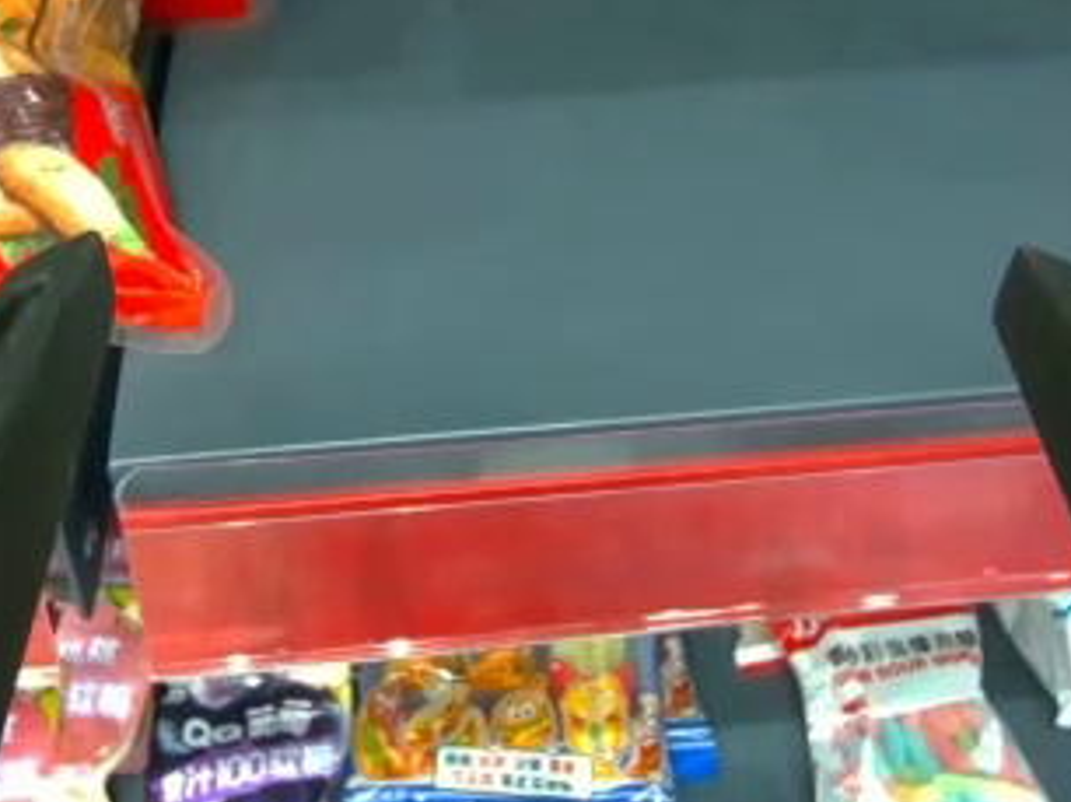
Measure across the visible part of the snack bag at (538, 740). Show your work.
Physical size ≈ 14.6 cm
Endpoints: (358, 740), (663, 740)
Size in the image = 663 − 358 = 305 px
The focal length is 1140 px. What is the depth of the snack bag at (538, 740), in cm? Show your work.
Distance from the camera = focal length × physical size ÷ size in the image = 1140 × 14.6 ÷ 305 = 54.6 cm
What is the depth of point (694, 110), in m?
0.308
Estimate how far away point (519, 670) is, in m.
0.564
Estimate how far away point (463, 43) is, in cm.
32.9
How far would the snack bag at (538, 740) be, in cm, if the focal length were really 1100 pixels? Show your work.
Distance from the camera = focal length × physical size ÷ size in the image = 1100 × 14.6 ÷ 305 = 52.7 cm
